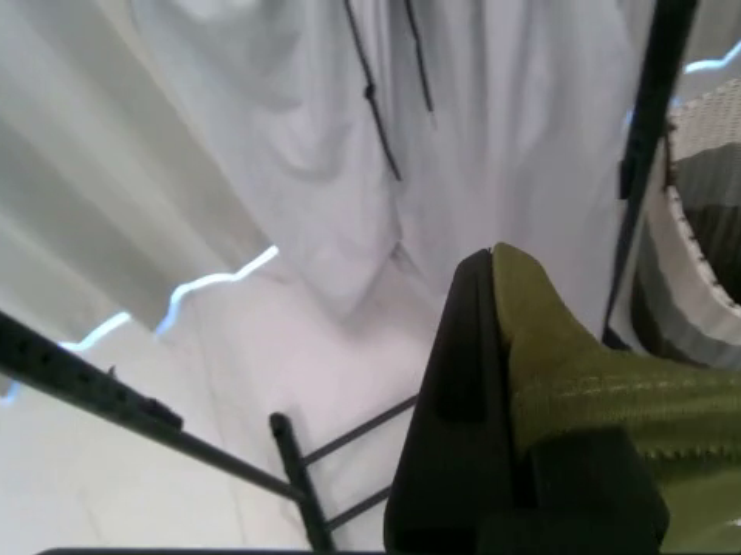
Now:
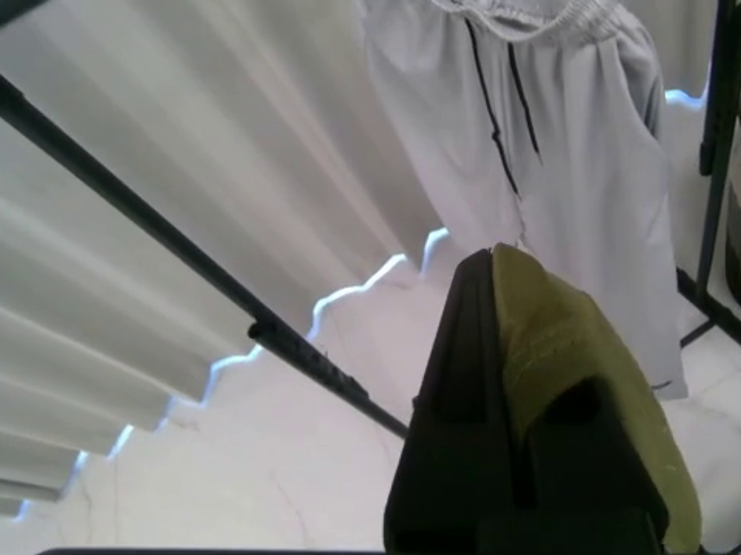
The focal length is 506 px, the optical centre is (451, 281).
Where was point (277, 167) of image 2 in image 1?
[124, 117]
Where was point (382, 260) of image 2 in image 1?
[262, 247]
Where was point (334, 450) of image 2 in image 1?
[168, 469]
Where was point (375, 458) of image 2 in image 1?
[215, 482]
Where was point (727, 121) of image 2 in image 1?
[650, 140]
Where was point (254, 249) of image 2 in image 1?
[91, 215]
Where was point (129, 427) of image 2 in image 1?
out of view
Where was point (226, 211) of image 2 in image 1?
[49, 162]
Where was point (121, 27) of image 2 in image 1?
out of view
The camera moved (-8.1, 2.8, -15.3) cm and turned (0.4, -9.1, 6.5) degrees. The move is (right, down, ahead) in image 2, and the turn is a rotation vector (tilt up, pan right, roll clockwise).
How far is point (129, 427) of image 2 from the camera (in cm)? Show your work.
Match in image 1: out of view, so can't triangulate
Depth by eye ≈ 150.4 cm
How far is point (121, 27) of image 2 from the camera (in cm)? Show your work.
Match in image 1: out of view, so can't triangulate
Depth by eye ≈ 86.3 cm
